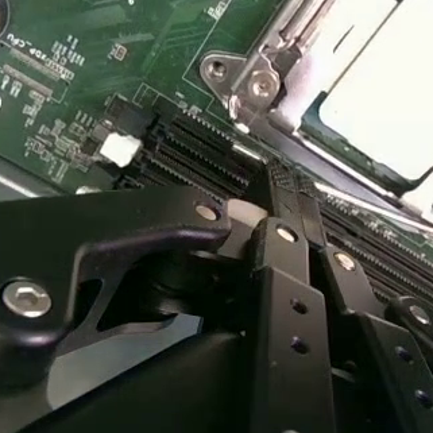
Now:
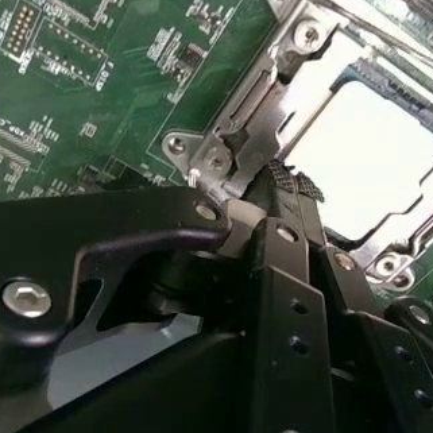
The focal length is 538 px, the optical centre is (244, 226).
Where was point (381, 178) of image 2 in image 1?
out of view
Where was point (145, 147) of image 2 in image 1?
[180, 72]
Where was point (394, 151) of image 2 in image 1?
out of view
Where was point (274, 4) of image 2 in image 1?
out of view
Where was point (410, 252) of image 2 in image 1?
out of view
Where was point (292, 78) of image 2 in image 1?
out of view
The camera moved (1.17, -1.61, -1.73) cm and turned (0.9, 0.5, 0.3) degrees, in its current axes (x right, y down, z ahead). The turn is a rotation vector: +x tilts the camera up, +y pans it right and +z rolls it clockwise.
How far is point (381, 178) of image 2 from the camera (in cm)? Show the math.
In image 1: out of view, so can't triangulate
Depth ≈ 16.4 cm
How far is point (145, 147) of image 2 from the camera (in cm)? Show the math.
In image 1: (180, 72)
Lens distortion: small
With the camera's turn undone = (180, 72) rotated by (-0.9, -0.5, -0.3) degrees = (175, 81)
Parallax in y = 81 - 147 = -66 px
Pixels from centre = 81 - 226 = -145 px
Depth = (focal length * move down - pixels from centre * move ahead) / parallax = (538 * (-1.61) - (-145) * (-1.73)) / (-66) = (-866.18 - 250.85) / (-66) = -1117.03 / (-66) = 16.9 cm
